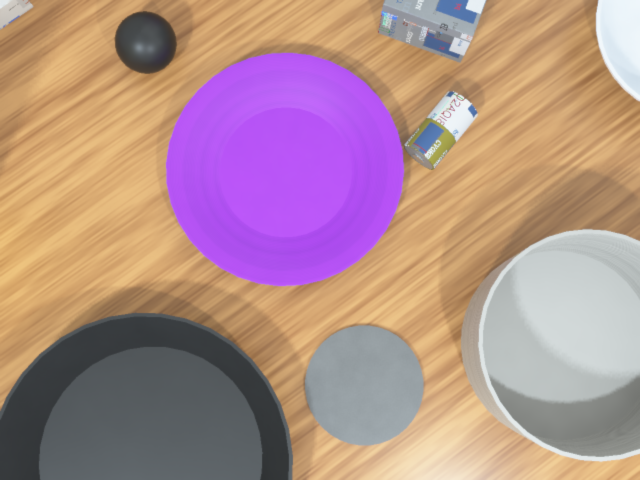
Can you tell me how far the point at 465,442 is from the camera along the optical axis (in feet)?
2.305

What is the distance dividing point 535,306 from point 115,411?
1.199ft

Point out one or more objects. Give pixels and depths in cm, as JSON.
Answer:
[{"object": "plate", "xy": [284, 169], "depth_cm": 72.9}, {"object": "battery", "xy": [441, 130], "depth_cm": 70.4}]

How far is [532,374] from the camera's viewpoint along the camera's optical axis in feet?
2.316

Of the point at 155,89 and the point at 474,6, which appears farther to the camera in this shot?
the point at 155,89

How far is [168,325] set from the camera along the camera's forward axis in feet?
2.231

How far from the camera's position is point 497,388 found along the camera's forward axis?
0.704 metres

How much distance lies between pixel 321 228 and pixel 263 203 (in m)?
0.055

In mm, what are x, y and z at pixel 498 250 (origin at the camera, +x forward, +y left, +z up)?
(723, -154, -9)

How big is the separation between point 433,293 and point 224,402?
20.0cm

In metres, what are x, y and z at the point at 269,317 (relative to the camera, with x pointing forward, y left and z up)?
(0.716, 0.043, -0.066)

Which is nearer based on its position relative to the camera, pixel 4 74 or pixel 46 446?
pixel 46 446

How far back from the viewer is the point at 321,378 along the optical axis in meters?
0.706

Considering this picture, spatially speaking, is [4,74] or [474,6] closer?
[474,6]

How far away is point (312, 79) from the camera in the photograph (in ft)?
2.389

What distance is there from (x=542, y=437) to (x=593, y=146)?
25.5cm

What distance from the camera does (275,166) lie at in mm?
729

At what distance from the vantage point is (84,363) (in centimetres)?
70.1
